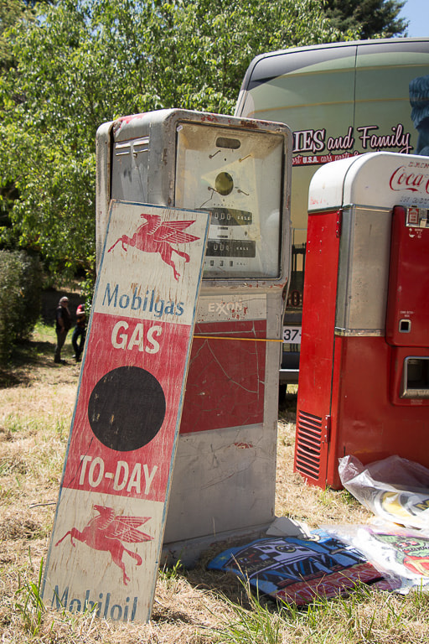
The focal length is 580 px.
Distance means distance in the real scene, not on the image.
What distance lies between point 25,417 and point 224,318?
11.9ft

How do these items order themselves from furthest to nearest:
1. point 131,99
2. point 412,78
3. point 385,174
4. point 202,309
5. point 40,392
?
point 131,99 > point 40,392 > point 412,78 > point 385,174 > point 202,309

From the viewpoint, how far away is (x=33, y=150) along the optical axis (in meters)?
9.62

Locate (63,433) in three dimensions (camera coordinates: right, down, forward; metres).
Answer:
(-1.35, 1.00, 5.21)

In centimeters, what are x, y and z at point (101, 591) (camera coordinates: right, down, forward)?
(-45, 109, 235)

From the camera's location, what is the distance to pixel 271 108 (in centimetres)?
577

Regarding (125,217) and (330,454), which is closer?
(125,217)

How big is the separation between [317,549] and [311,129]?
4.01 m

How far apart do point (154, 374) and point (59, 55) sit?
8.95 meters

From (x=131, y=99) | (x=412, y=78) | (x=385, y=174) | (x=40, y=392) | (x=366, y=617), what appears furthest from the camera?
(x=131, y=99)

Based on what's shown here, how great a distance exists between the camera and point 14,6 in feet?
55.1

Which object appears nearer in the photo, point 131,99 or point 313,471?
point 313,471

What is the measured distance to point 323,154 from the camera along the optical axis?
18.5 ft

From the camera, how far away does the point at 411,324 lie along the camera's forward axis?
13.4 ft

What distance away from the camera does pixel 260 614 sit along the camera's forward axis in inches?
94.1

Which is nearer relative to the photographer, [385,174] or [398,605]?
[398,605]

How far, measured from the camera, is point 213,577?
9.34ft

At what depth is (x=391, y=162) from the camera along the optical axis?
4.05 metres

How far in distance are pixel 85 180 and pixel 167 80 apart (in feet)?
6.99

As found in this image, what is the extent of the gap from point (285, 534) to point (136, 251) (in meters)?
1.80

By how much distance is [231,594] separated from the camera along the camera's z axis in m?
2.69

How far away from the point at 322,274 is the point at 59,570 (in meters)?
2.75

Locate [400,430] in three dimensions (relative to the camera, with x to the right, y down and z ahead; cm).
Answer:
(135, 79, 425)
